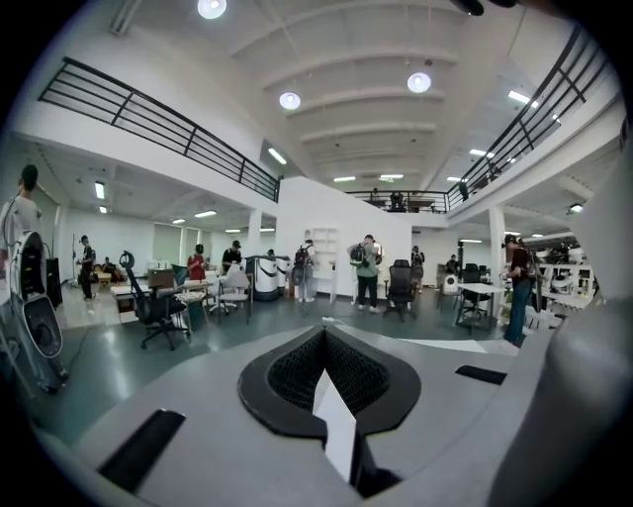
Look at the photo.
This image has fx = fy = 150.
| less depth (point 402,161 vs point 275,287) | point 275,287 |
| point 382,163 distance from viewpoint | 6.08 meters |
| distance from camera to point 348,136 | 4.79 meters |
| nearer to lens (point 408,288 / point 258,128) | point 408,288 |
